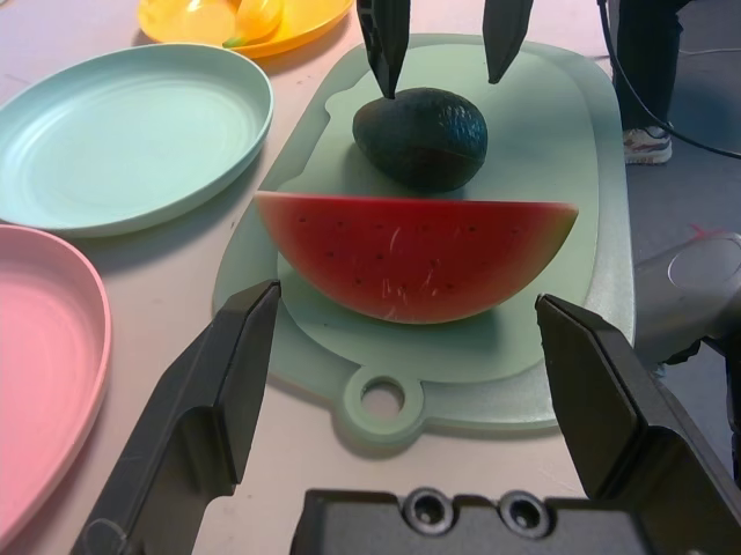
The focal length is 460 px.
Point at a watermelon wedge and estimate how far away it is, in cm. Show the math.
Position in the image: (410, 260)
Endpoints: (283, 255), (545, 265)
Span in pixels = √((545 - 283)² + (265 - 255)²) = 262 px
Real span ≈ 11.2 cm
Distance from the camera = focal length · real span / span in pixels = 460 · 11.2 / 262 = 19.7 cm
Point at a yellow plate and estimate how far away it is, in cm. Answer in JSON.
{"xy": [204, 22], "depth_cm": 42.1}
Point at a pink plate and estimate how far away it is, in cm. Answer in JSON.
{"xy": [54, 312], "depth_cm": 24.5}
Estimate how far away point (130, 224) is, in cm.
25.8
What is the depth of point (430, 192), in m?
0.276
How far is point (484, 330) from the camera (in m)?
0.219
